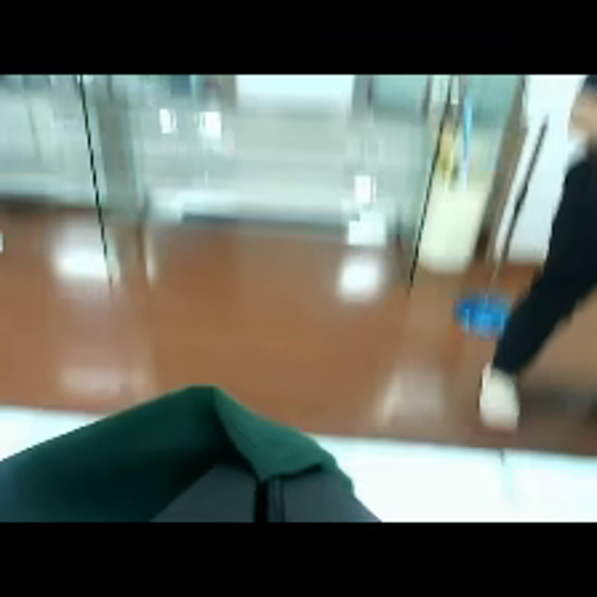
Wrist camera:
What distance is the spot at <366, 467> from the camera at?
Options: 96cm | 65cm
96cm
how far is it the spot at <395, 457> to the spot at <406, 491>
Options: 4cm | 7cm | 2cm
7cm
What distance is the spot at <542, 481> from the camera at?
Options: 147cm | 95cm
95cm
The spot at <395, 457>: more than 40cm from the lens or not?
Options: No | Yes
Yes
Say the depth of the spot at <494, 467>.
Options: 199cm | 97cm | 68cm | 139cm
97cm
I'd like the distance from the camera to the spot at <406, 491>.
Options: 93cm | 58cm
93cm
